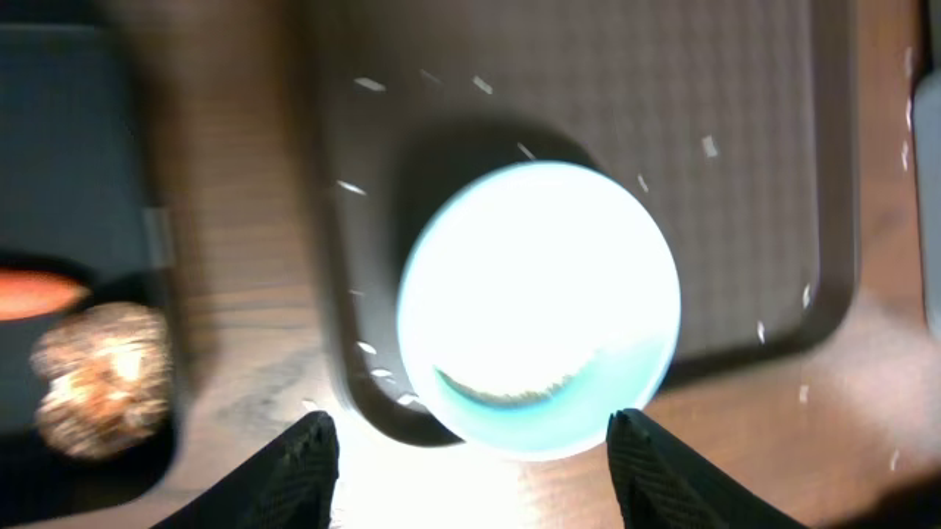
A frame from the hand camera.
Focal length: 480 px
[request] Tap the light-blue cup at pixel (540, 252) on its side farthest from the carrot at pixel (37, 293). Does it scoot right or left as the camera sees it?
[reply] Left.
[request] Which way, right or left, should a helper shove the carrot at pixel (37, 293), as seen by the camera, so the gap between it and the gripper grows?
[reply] Left.
